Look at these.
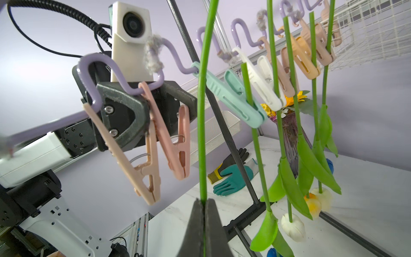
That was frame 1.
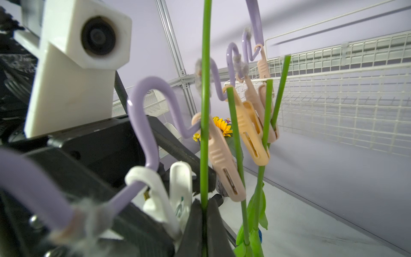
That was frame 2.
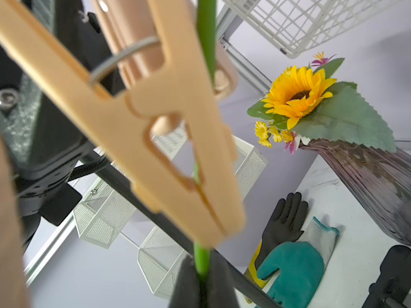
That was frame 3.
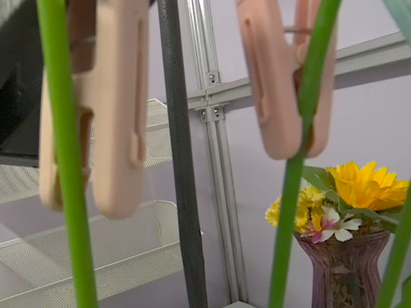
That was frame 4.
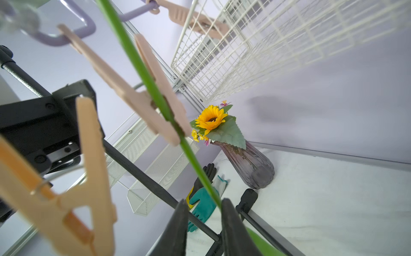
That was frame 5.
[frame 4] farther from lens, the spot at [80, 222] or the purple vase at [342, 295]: The purple vase at [342, 295].
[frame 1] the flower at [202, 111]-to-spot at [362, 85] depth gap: 285 mm.
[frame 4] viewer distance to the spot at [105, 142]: 76 mm.
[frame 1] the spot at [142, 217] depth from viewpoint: 696 mm.
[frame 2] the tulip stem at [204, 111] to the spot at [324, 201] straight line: 523 mm.
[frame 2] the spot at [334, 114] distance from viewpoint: 317 mm.
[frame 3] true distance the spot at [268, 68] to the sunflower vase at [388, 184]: 384 mm.
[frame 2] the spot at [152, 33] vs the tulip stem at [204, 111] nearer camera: The tulip stem at [204, 111].
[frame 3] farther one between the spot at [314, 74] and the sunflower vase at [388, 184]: The sunflower vase at [388, 184].
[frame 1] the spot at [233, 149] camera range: 384 mm.
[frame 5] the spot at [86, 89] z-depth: 122 mm.
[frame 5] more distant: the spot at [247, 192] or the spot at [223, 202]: The spot at [247, 192].
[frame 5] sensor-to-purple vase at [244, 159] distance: 407 mm.
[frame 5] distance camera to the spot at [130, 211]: 642 mm.
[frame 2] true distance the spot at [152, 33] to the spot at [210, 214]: 746 mm.
